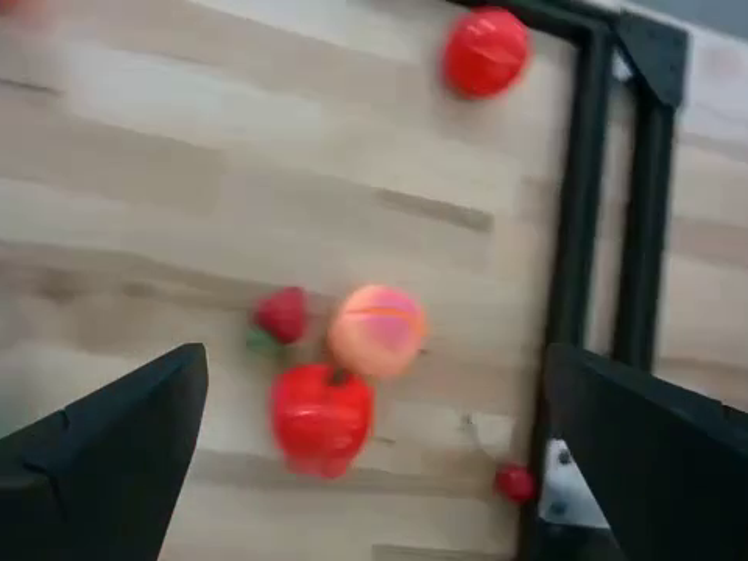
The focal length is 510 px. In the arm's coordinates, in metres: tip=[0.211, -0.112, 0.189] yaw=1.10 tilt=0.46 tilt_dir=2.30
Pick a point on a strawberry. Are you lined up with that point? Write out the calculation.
Strawberry: pixel (281, 317)
Where the gripper would land: (305, 333)
Error right in the picture: about -0.013 m
Error up in the picture: about 0.009 m
Picture right, in the arm's axes = (cos(yaw), sin(yaw)) = (cos(1.10), sin(1.10)) = (0.454, 0.891)
Picture up, in the arm's axes = (-sin(yaw), cos(yaw)) = (-0.891, 0.454)
Move = error right * picture right + error up * picture up = -0.013 * (0.454, 0.891) + 0.009 * (-0.891, 0.454) = (-0.014, -0.007) m
Target = tip + move = (0.211, -0.112) + (-0.014, -0.007) = (0.197, -0.119) m
Length of the move = sqrt((-0.014)^2 + (-0.007)^2) = 0.016 m
Lined up (within 0.02 m)? 0.016 < 0.02, so yes
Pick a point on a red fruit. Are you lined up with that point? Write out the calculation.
Red fruit: pixel (323, 419)
Where the gripper would land: (305, 333)
Error right in the picture: about 0.007 m
Error up in the picture: about -0.045 m
Picture right, in the arm's axes = (cos(yaw), sin(yaw)) = (cos(1.10), sin(1.10)) = (0.454, 0.891)
Picture up, in the arm's axes = (-sin(yaw), cos(yaw)) = (-0.891, 0.454)
Move = error right * picture right + error up * picture up = 0.007 * (0.454, 0.891) + (-0.045) * (-0.891, 0.454) = (0.043, -0.014) m
Target = tip + move = (0.211, -0.112) + (0.043, -0.014) = (0.254, -0.126) m
Length of the move = sqrt(0.043^2 + (-0.014)^2) = 0.045 m
Lined up (within 0.02 m)? 0.045 >= 0.02, so no
